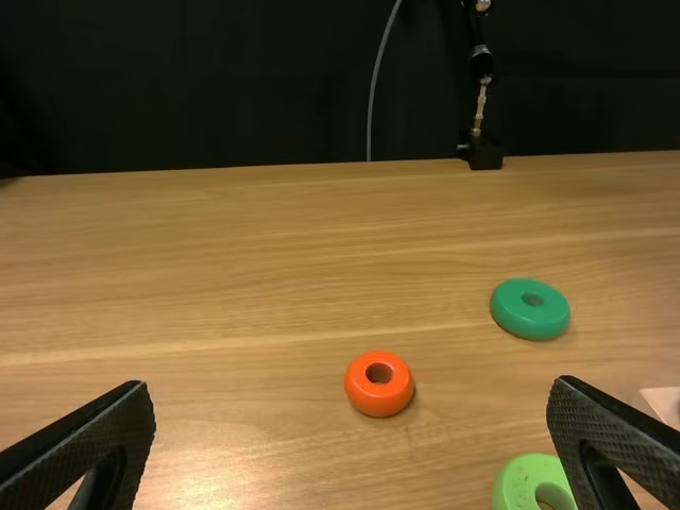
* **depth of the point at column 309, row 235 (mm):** 436
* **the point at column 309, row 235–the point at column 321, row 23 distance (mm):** 354
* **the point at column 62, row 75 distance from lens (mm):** 596
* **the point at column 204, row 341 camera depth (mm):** 308
